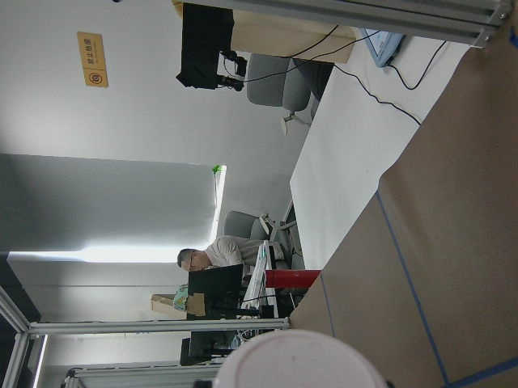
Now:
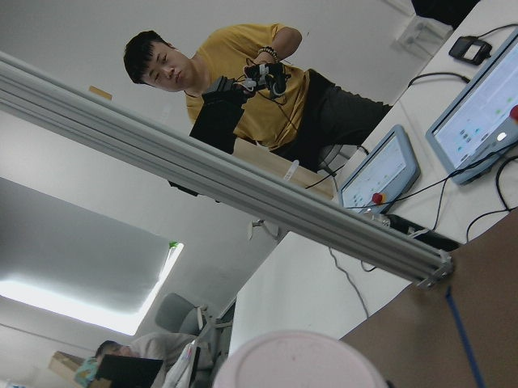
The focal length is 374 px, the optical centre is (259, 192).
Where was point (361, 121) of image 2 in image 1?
out of view
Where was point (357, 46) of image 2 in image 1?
out of view
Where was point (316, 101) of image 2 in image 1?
out of view
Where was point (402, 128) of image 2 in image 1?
out of view
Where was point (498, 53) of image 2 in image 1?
out of view
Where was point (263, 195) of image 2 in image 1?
out of view
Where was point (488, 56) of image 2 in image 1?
out of view
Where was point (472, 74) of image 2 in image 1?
out of view
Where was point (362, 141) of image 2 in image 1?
out of view
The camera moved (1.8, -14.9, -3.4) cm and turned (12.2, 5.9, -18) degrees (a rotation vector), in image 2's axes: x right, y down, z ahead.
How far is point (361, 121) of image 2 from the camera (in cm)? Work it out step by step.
Match in image 1: out of view, so can't triangulate
Depth by eye: about 139.9 cm
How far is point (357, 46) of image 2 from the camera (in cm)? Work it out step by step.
Match in image 1: out of view, so can't triangulate
Depth by eye: about 222.3 cm
